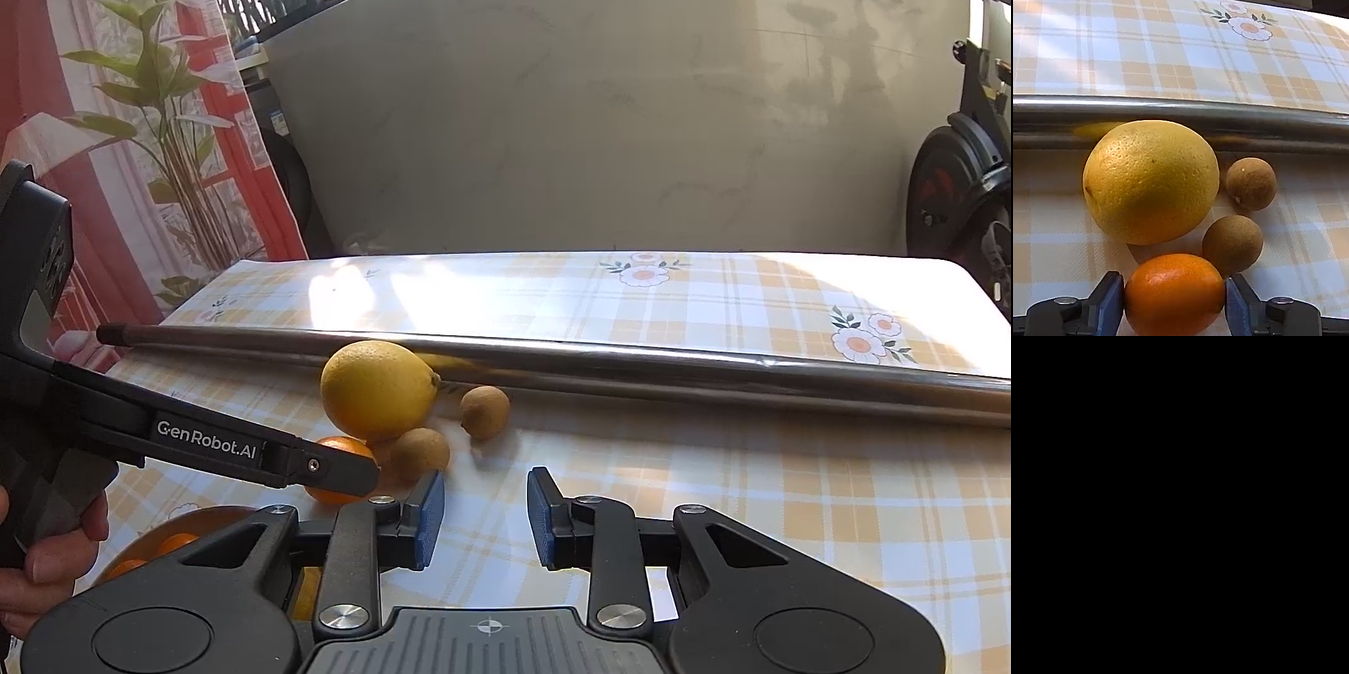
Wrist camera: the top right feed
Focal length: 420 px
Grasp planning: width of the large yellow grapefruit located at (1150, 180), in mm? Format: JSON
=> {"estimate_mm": 58}
